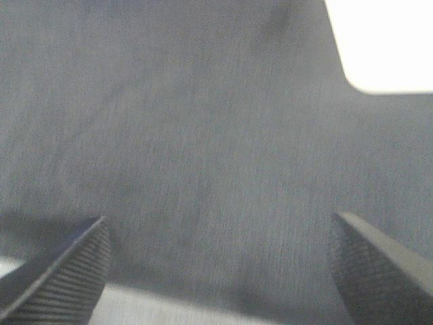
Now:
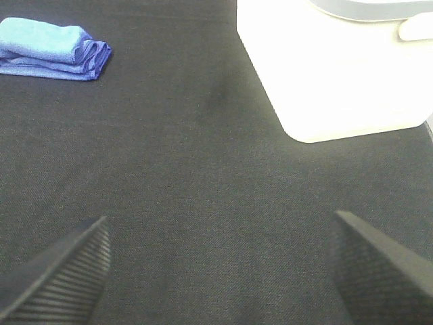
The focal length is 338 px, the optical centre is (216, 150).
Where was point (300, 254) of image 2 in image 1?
[338, 210]
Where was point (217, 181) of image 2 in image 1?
[262, 122]
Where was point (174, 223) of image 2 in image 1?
[212, 159]
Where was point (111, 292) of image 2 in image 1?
[146, 216]
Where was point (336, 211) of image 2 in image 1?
[387, 171]
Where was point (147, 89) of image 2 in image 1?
[198, 6]
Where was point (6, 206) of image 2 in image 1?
[51, 119]
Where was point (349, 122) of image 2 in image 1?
[425, 74]
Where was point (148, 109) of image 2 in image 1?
[197, 30]
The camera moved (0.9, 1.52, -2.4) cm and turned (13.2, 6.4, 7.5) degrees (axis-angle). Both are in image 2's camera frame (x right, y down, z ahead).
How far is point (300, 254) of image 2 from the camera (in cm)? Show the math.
In image 1: (338, 210)
Lens distortion: small
Corrected for the turn = (338, 210) rotated by (-13.2, -6.4, -7.5) degrees = (315, 276)
Parallax in y = 276 - 254 = 22 px
Pixels from centre = 276 - 150 = 126 px
Depth = (focal length * move down - pixels from centre * move ahead) / parallax = (338 * 1.52 - 126 * (-2.4)) / 22 = (513.76 - (-302.4)) / 22 = 816.16 / 22 = 37.1 cm
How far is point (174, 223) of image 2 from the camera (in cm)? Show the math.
In image 1: (212, 159)
Lens distortion: small
Corrected for the turn = (212, 159) rotated by (-13.2, -6.4, -7.5) degrees = (180, 242)
Parallax in y = 242 - 223 = 19 px
Pixels from centre = 242 - 150 = 92 px
Depth = (focal length * move down - pixels from centre * move ahead) / parallax = (338 * 1.52 - 92 * (-2.4)) / 19 = (513.76 - (-220.8)) / 19 = 734.56 / 19 = 38.7 cm
